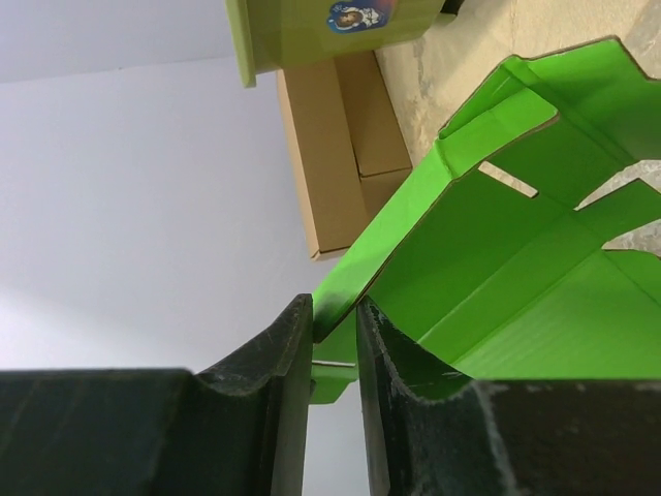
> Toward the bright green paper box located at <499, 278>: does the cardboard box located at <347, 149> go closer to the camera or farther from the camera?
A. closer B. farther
A
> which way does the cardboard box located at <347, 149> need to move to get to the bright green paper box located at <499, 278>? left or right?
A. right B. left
A
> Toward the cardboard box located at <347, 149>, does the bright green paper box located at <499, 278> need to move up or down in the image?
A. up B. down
A
